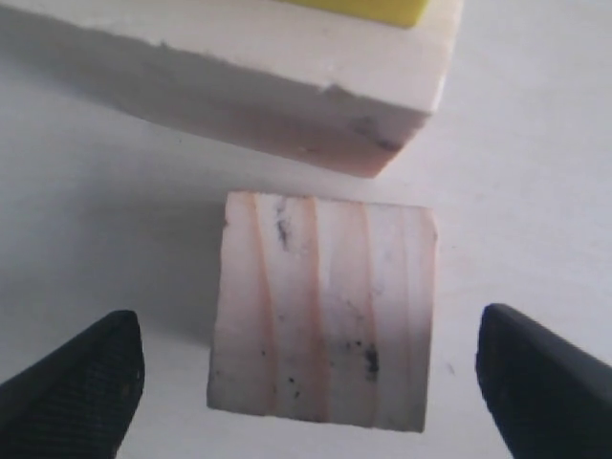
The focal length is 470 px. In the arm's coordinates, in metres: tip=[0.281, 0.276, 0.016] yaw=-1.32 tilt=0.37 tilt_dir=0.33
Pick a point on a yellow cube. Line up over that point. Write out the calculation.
Yellow cube: at (403, 13)
Spot straight below the gripper: (310, 343)
Error right in the image ≈ 0.013 m
Error up in the image ≈ 0.065 m
Image right, in the arm's axes = (cos(yaw), sin(yaw)) = (cos(-1.32), sin(-1.32)) = (0.248, -0.969)
Image up, in the arm's axes = (-sin(yaw), cos(yaw)) = (0.969, 0.248)
Move = error right * image right + error up * image up = 0.013 * (0.248, -0.969) + 0.065 * (0.969, 0.248) = (0.066, 0.004) m
Target = tip + move = (0.281, 0.276) + (0.066, 0.004) = (0.347, 0.280) m
Length of the move = sqrt(0.066^2 + 0.004^2) = 0.066 m
Lined up before the move (within 0.02 m)? 0.066 >= 0.02, so no
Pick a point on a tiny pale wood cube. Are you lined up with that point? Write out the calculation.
Tiny pale wood cube: at (323, 325)
Spot straight below the gripper: (310, 343)
Error right in the image ≈ 0.003 m
Error up in the image ≈ 0.008 m
Image right, in the arm's axes = (cos(yaw), sin(yaw)) = (cos(-1.32), sin(-1.32)) = (0.248, -0.969)
Image up, in the arm's axes = (-sin(yaw), cos(yaw)) = (0.969, 0.248)
Move = error right * image right + error up * image up = 0.003 * (0.248, -0.969) + 0.008 * (0.969, 0.248) = (0.008, -0.001) m
Target = tip + move = (0.281, 0.276) + (0.008, -0.001) = (0.289, 0.275) m
Length of the move = sqrt(0.008^2 + (-0.001)^2) = 0.008 m
Lined up (within 0.02 m)? 0.008 < 0.02, so yes
